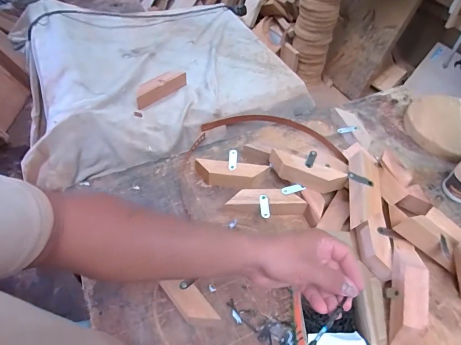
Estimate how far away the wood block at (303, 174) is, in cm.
67.7
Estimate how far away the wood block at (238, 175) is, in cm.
71.2
